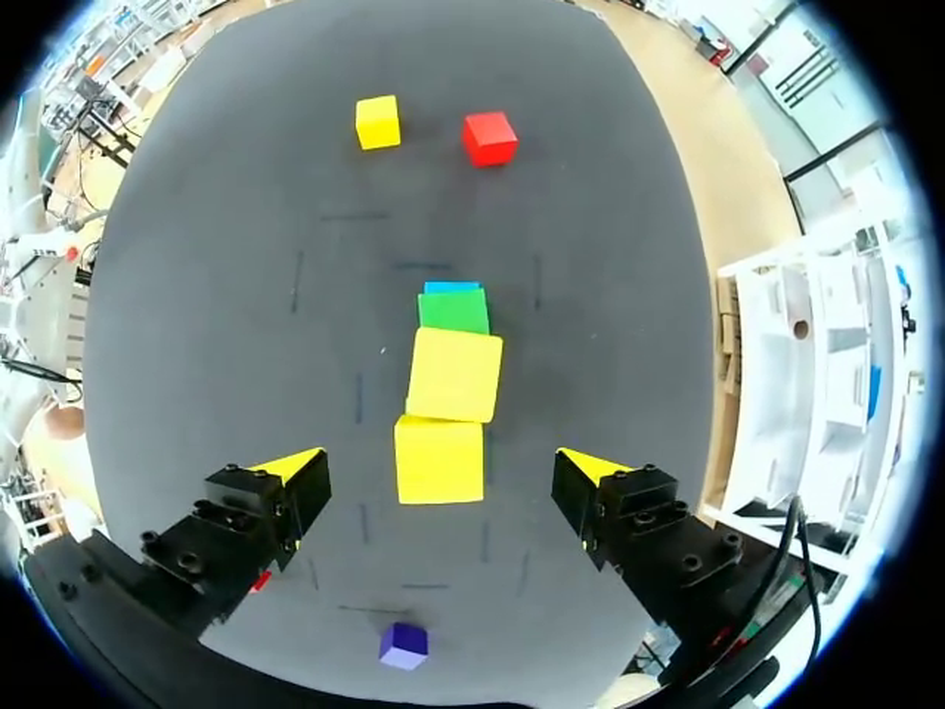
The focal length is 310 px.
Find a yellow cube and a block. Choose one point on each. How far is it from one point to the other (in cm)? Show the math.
Yellow cube: pixel (437, 454), depth: about 10.3 cm
Block: pixel (454, 372), depth: about 10.5 cm
Gap in the image plane: about 2.9 cm
Depth gap = 10.5 - 10.3 = 0.2 cm
Distance = sqrt(gap in the image plane^2 + depth gap^2) = sqrt(2.9^2 + 0.2^2) = 2.9 cm
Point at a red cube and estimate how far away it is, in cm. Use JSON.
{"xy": [490, 141], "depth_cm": 17.9}
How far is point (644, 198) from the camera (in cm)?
21.6
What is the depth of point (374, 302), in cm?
19.4
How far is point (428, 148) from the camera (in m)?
0.206
